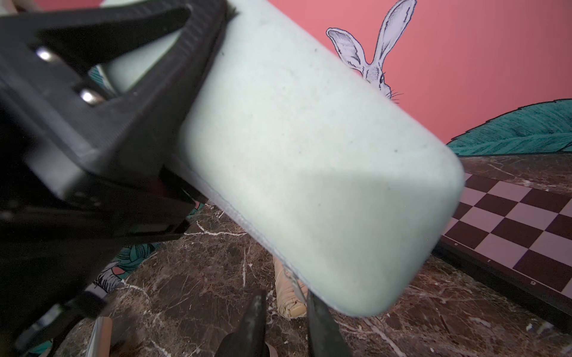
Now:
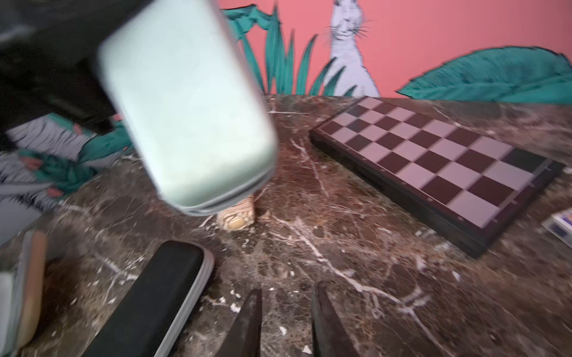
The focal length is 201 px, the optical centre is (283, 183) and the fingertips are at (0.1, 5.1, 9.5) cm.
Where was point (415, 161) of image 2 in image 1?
[492, 232]
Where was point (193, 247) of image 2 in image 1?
[258, 344]
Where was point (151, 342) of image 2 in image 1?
out of view
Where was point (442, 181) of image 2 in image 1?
[539, 257]
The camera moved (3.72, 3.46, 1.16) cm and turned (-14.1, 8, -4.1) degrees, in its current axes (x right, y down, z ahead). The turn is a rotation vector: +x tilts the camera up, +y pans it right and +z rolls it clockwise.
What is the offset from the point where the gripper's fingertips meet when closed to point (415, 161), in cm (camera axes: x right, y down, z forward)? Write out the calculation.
Match in image 1: (492, 232)
Lens distortion: small, but non-square pixels can throw off triangulation
Estimated depth ~ 27.0 cm
Right of the camera ~ 17.8 cm
Down from the camera ~ -2.8 cm
From the fingertips = (right, down, depth) - fingertips = (17.8, -2.8, 27.0) - (0.1, 5.1, 9.5) = (17.7, -7.9, 17.5) cm
Between the fingers? no
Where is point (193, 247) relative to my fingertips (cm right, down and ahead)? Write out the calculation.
Match in image 1: (258, 344)
Lens distortion: small
Corrected for the turn = (258, 344) rotated by (14.1, -8, 4.1) degrees = (226, 275)
Disparity in x = 226 - 193 = 33 px
Pixels from centre = 226 - 283 = -57 px
Depth = (focal length * move right - pixels from centre * move ahead) / disparity = (201 * 3.72 - (-57) * 1.16) / 33 = (747.72 - (-66.12)) / 33 = 813.84 / 33 = 24.7 cm
Right of the camera ~ -11.1 cm
Down from the camera ~ 7.4 cm
From the fingertips = (right, down, depth) - fingertips = (-11.1, 7.4, 24.7) - (0.1, 5.1, 9.5) = (-11.2, 2.3, 15.2) cm
Between the fingers? no
